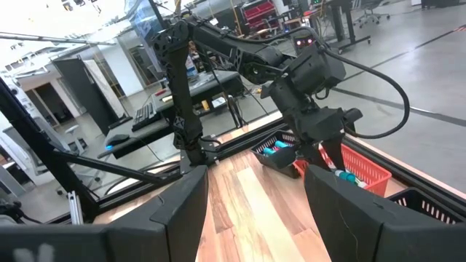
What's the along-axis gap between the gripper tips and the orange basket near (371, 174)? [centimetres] 28 cm
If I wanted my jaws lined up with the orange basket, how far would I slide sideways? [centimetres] right 24 cm
